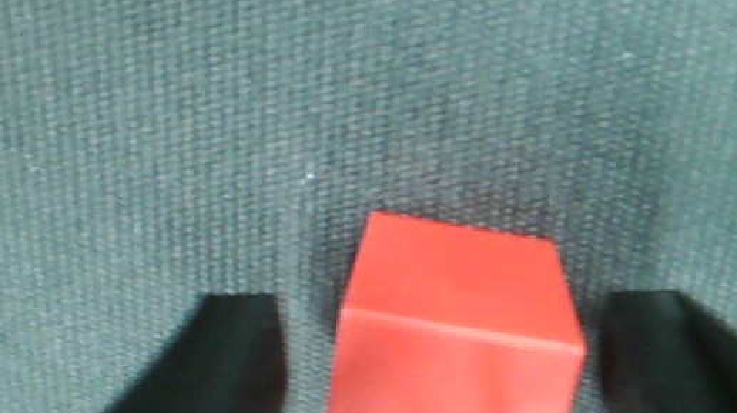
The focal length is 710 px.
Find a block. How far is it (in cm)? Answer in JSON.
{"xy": [456, 369], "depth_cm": 9.1}
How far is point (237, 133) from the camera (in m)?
0.107
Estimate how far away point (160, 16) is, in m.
0.102
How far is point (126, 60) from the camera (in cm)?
10.4
